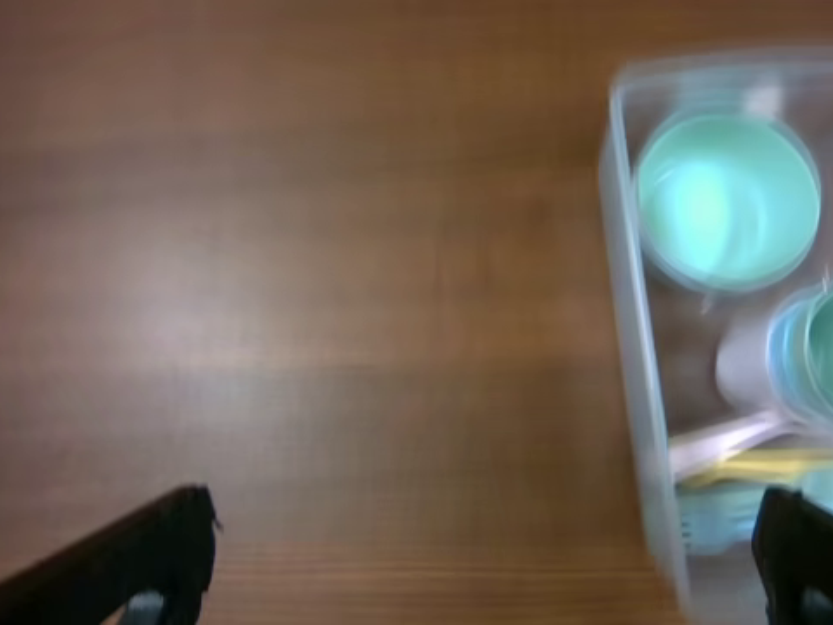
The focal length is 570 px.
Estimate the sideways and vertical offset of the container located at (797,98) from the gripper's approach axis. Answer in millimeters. right 212 millimeters, up 36 millimeters
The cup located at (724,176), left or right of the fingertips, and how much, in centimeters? right 17.1 centimeters
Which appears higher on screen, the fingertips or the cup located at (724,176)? the cup located at (724,176)
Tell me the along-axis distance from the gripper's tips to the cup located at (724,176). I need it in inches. 13.5 inches
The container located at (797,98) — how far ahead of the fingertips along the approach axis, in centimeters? 34.2 centimeters
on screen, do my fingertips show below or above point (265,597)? above
